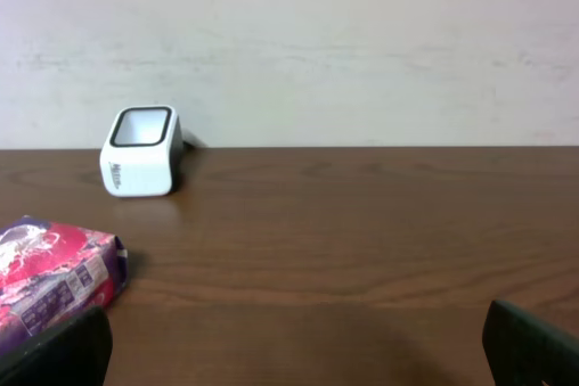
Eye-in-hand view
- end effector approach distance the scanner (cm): 36.8
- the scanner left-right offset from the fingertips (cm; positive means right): -18.9
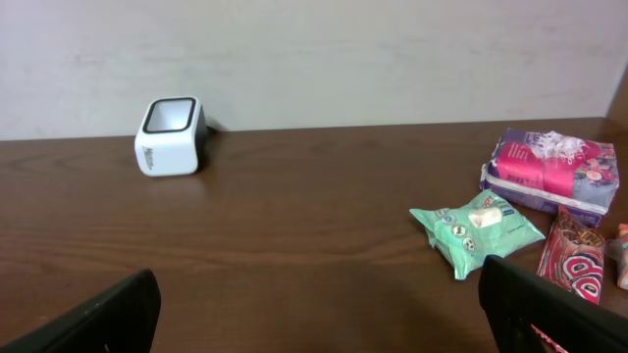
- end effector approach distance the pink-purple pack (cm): 25.5
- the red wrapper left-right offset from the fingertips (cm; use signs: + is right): 23.9
